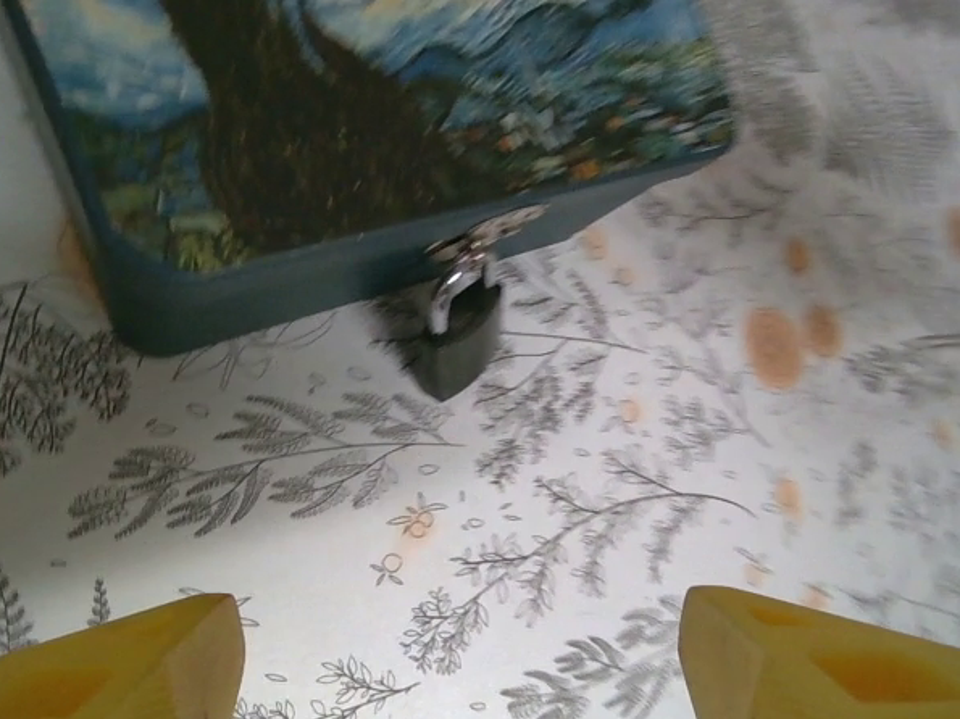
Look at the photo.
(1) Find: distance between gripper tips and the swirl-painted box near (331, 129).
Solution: Around 91 mm, I'd say.
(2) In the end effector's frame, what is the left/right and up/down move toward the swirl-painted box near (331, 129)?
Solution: You'd move 25 mm left and 64 mm up.
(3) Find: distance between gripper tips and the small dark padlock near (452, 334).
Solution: Around 97 mm, I'd say.
